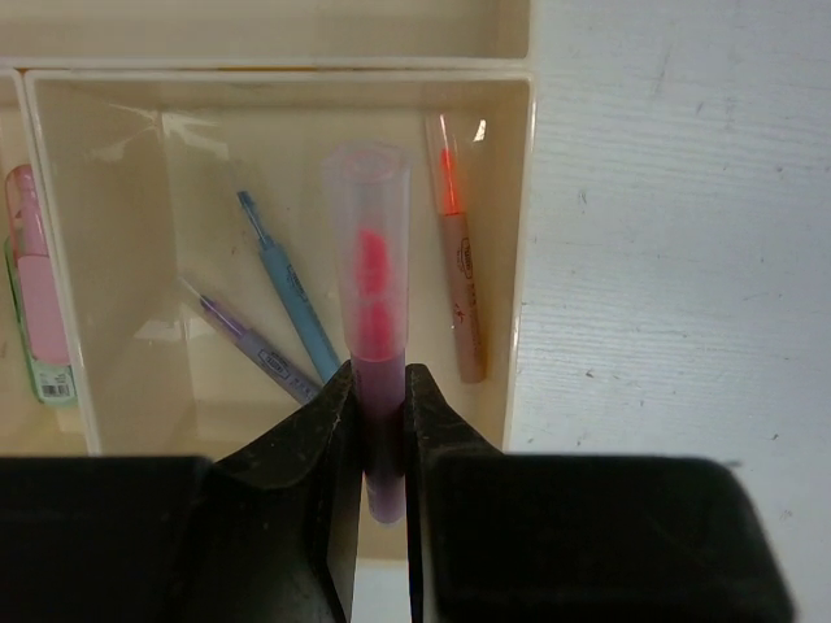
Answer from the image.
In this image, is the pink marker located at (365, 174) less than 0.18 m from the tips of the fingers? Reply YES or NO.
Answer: YES
